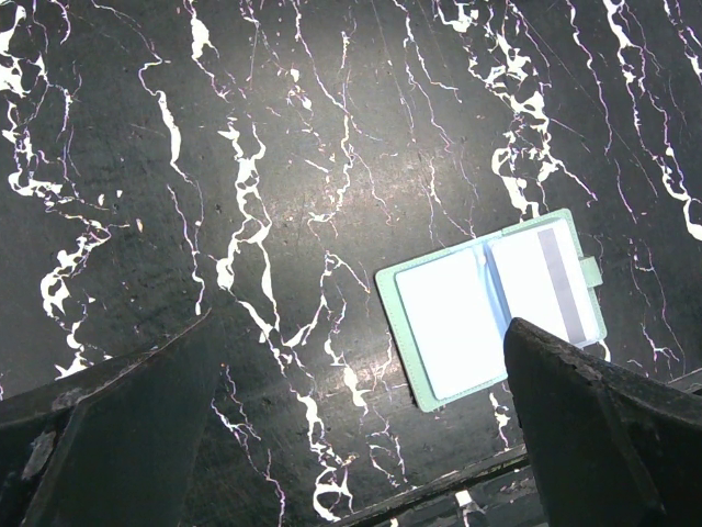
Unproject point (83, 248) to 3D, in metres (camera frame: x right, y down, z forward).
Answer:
(-0.172, -0.009, 0.310)

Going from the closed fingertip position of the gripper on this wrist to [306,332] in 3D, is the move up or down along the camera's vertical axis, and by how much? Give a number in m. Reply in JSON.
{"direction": "down", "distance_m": 0.028}

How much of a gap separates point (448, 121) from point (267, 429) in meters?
0.254

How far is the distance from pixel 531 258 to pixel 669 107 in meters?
0.186

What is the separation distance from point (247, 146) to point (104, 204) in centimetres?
10.0

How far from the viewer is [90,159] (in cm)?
31.3

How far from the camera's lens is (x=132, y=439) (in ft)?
0.310

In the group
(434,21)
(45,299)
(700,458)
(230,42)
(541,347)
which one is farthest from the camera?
(434,21)

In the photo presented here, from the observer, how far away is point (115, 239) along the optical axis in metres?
0.313

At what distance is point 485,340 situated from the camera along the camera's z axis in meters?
0.338

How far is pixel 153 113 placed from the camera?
32.0cm

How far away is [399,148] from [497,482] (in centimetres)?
25.5

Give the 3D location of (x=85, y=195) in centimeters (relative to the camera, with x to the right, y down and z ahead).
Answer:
(-17.2, -4.4, 31.2)

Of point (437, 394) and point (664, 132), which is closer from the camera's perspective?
point (437, 394)

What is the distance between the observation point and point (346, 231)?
33.4 centimetres

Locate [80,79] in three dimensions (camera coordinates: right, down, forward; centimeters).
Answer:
(-17.7, -12.0, 31.5)

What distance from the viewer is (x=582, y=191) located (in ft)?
1.188

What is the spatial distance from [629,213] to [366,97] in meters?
0.225

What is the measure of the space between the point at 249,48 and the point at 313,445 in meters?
0.277

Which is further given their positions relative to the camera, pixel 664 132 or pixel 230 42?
pixel 664 132

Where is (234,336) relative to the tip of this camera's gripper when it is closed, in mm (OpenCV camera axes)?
(-81, 30, 171)

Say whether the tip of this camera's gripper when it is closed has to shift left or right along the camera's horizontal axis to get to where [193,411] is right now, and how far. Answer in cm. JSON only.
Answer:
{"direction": "left", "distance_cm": 4.5}

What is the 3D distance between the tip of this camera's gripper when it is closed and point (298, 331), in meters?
0.183

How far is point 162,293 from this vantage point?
0.315 meters

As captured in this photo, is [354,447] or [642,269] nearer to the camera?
[354,447]

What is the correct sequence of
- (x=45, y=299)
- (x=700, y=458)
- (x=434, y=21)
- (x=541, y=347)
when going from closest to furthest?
(x=700, y=458)
(x=541, y=347)
(x=45, y=299)
(x=434, y=21)

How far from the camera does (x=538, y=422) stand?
0.385 feet
